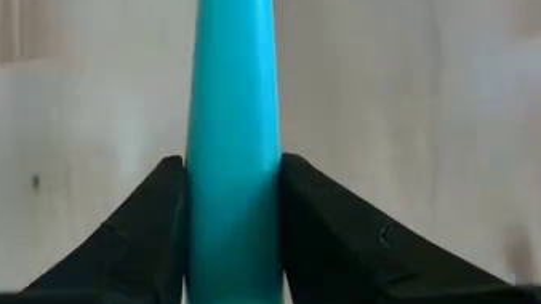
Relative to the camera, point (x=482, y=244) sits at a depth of 0.166 metres.
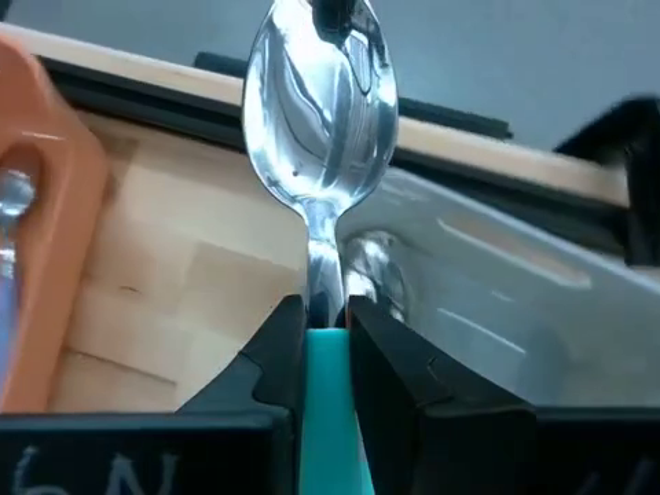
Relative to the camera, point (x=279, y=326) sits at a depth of 0.086 metres.
